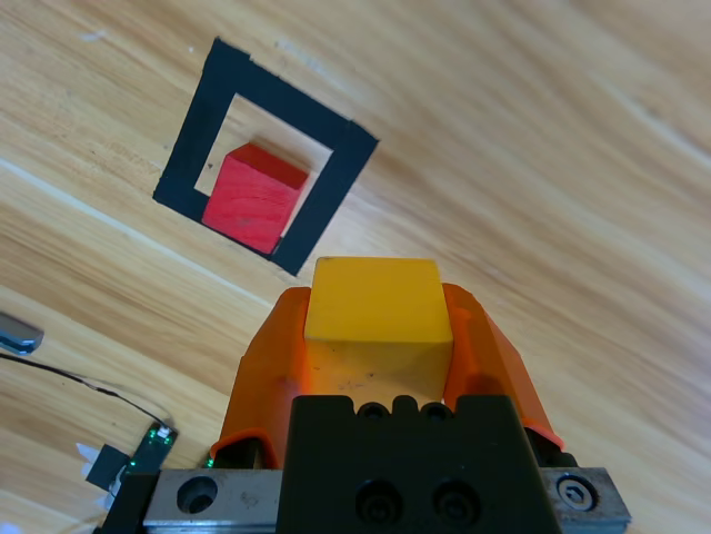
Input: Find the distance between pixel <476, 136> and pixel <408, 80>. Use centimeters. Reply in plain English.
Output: The distance separating pixel <476, 136> and pixel <408, 80> is roughly 4.8 centimeters.
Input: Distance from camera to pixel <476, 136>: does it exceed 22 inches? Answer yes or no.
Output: no
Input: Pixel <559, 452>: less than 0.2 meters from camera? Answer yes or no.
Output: yes
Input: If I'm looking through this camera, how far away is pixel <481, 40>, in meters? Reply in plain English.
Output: Pixel <481, 40> is at a depth of 0.222 meters.
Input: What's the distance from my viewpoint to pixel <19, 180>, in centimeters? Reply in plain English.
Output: Pixel <19, 180> has a depth from the camera of 27.0 centimeters.
